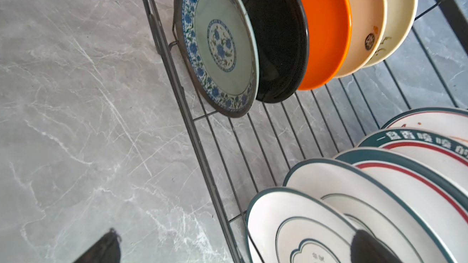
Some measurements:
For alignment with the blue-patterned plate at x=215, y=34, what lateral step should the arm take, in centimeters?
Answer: 2.0 cm left
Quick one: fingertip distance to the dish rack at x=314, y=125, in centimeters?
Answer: 28.7 cm
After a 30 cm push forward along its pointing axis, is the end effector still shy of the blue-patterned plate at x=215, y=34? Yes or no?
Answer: No
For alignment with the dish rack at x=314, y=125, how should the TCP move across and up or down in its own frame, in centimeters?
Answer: 12.0 cm right; 9.2 cm down
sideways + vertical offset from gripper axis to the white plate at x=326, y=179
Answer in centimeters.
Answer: 8.4 cm right; 6.2 cm down
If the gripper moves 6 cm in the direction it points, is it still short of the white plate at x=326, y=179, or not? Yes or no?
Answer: Yes
